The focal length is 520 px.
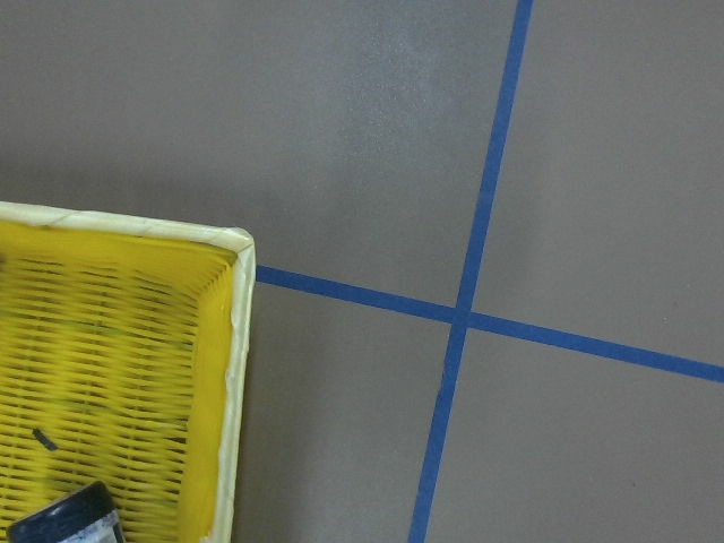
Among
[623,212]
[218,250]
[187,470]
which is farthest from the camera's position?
[623,212]

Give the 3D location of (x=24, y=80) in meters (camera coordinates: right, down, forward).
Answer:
(-0.213, -0.119, 0.327)

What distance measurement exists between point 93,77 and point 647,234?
369mm

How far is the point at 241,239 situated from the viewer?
9.77 inches

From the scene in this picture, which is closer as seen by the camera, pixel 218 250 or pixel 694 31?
pixel 218 250

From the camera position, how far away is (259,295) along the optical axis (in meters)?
0.322

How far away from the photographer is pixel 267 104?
0.334m

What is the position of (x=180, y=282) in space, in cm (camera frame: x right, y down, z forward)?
(-10.2, 0.7, 29.2)

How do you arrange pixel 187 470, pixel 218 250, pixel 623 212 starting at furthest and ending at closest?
pixel 623 212
pixel 187 470
pixel 218 250

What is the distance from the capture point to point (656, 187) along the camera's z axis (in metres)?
0.342

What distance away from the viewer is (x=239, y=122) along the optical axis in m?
0.332

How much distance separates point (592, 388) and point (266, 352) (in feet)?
0.673

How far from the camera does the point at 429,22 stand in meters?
0.344

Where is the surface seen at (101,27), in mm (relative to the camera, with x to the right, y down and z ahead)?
(-167, -155, 333)

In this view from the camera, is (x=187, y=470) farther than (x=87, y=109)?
No

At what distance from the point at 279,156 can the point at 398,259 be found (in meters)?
0.100

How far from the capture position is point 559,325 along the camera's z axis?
331 mm

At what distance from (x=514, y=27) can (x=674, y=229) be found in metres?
0.169

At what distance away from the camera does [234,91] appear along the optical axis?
0.333 m

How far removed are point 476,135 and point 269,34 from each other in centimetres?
14.9

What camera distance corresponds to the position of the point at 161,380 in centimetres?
30.1

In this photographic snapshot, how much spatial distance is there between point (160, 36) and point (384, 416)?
0.917ft
